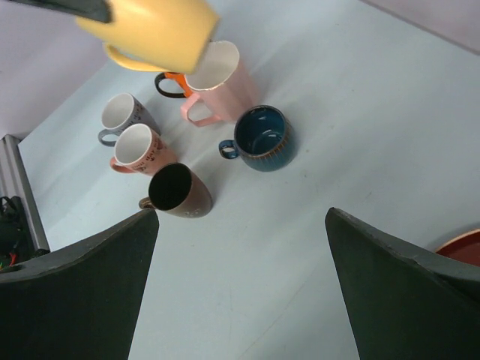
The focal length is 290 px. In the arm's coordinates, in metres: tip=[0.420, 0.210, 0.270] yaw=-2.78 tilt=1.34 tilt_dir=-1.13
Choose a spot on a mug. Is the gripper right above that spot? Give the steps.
Mug: at (264, 142)
Going straight down, the gripper lands at: (309, 276)
Gap right in the picture ≈ -0.046 m
Gap up in the picture ≈ 0.199 m
Picture right, in the arm's axes = (cos(yaw), sin(yaw)) = (cos(-2.78), sin(-2.78)) = (-0.935, -0.354)
Picture up, in the arm's axes = (-sin(yaw), cos(yaw)) = (0.354, -0.935)
Move = gap right × picture right + gap up × picture up = -0.046 × (-0.935, -0.354) + 0.199 × (0.354, -0.935) = (0.113, -0.170) m
Goal = tip + move = (0.420, 0.210) + (0.113, -0.170) = (0.533, 0.040) m
Length of the move = √(0.113² + (-0.170)²) = 0.204 m
Lined up (within 0.02 m)? 0.204 ≥ 0.02, so no
